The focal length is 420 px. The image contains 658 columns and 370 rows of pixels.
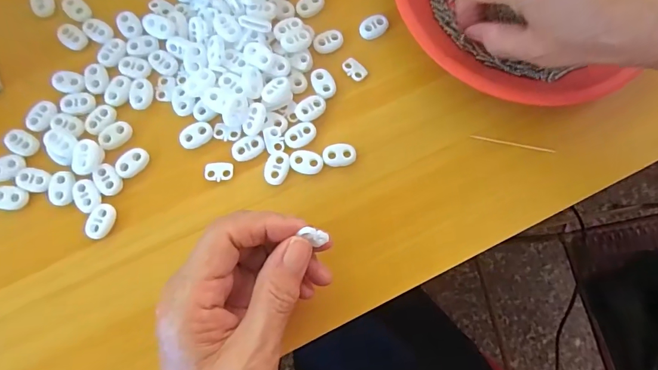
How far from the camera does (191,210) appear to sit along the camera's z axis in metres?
0.28

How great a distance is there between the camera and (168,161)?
28.5 cm

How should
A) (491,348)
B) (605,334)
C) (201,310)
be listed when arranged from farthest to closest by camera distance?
(491,348), (605,334), (201,310)

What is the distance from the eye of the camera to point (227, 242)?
208 millimetres

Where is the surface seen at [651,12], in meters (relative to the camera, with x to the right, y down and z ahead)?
(0.157, -0.084, 0.194)

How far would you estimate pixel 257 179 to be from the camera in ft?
0.93

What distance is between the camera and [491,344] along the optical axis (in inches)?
30.19

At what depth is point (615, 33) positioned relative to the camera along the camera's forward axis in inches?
8.07

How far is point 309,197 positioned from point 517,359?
66.8cm

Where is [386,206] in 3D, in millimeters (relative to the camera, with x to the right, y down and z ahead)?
(38, 13, 279)

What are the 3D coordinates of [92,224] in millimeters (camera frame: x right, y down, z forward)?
(-151, 24, 272)

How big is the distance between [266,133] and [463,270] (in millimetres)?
613

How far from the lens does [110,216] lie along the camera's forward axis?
0.903 ft

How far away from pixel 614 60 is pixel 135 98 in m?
0.29

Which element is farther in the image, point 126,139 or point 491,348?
point 491,348

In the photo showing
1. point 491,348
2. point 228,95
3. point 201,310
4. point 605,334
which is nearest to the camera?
point 201,310

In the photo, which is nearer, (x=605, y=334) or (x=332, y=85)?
(x=332, y=85)

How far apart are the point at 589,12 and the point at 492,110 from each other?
0.319 ft

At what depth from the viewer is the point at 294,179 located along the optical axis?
0.28 metres

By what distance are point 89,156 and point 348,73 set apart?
0.594 feet

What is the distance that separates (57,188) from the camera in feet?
0.90

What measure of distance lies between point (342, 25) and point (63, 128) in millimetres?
204
